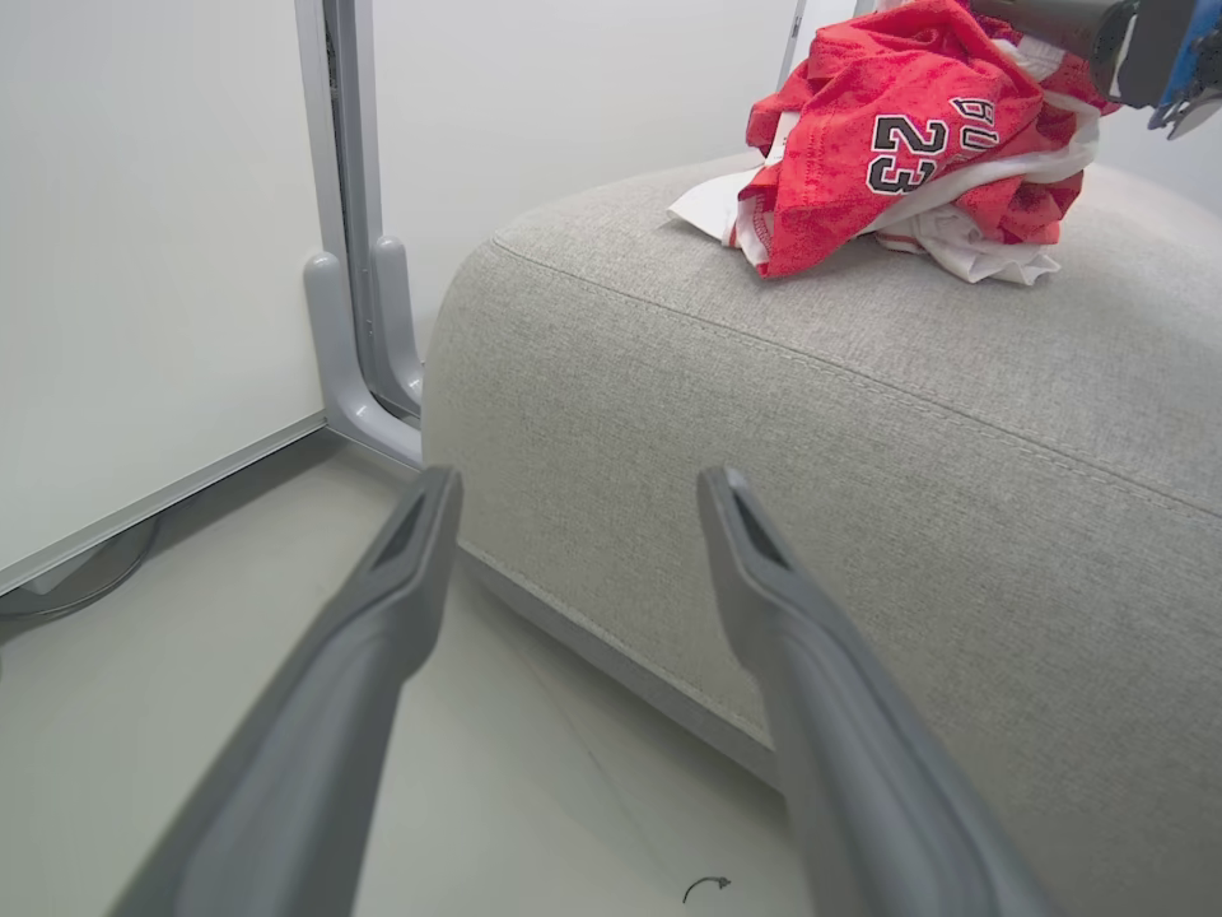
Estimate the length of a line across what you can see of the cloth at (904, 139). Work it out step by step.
Physical size ~ 17.1 cm
Opposite edges: (747, 134), (1094, 145)
Size in the image = sqrt((1094 - 747)**2 + (145 - 134)**2) = 347 px
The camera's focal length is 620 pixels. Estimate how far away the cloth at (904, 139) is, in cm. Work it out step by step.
Depth = focal length * physical size / size in the image = 620 * 17.1 / 347 = 30.6 cm
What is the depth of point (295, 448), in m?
0.709
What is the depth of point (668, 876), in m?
0.397
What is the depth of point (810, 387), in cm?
27.9
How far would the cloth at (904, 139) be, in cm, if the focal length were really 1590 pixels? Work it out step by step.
Depth = focal length * physical size / size in the image = 1590 * 17.1 / 347 = 78.4 cm
